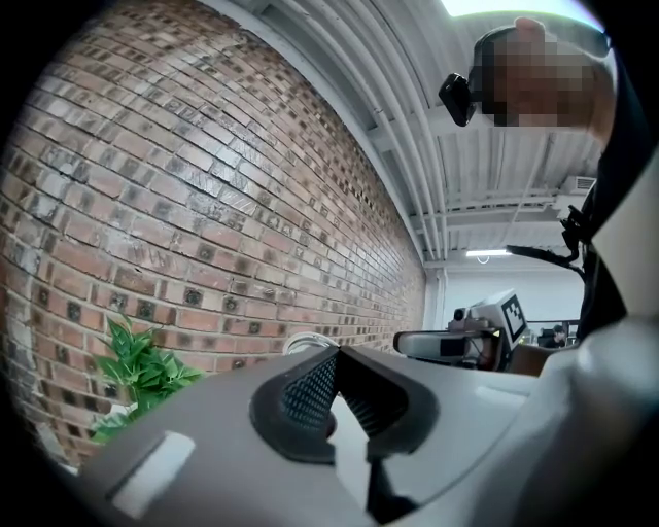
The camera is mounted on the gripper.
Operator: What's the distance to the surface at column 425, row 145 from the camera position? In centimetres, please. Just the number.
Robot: 123.4
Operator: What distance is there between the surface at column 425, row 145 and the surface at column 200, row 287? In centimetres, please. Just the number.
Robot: 206.9
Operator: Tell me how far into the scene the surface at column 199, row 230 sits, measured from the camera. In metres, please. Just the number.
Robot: 0.329
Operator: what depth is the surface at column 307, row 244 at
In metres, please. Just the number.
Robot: 0.620
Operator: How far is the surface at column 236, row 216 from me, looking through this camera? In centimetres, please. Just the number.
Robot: 40.5
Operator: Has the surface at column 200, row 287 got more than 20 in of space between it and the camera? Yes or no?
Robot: No
